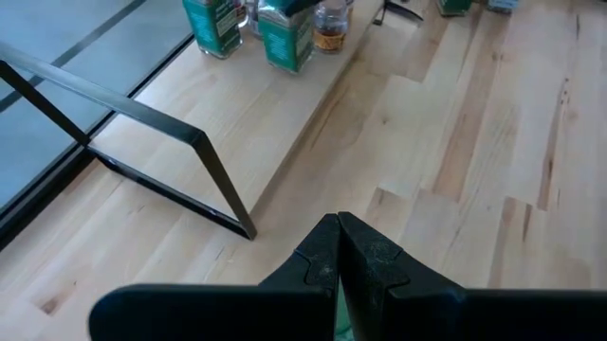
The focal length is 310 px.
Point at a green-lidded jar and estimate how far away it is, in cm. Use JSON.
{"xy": [205, 24], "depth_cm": 34.4}
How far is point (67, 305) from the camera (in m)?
0.285
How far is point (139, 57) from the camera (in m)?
1.646
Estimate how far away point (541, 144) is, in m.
0.374
